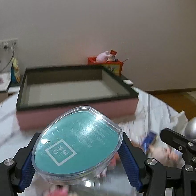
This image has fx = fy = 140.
Input: What's the distance between the surface at (138, 41) and the pink tray @ (52, 114) (centimeters)? Digits only.
Output: 157.6
Input: How far into the scene is the pink tray @ (52, 114), counting from the camera (centimeters)? Digits only.
Output: 25.2
Input: please estimate depth for the surface at (52, 108)
In centimeters, please. Digits only.
Output: 24.6
Input: What's the depth to the surface at (37, 43) (centimeters)? Digits only.
Output: 114.9
Input: How far is the surface at (1, 129) from where the picture was taken (centimeters)? Digits only.
Output: 23.0
Input: is the surface at (187, 99) nearer to camera compared to the surface at (138, 41)
(Y/N)
Output: N.
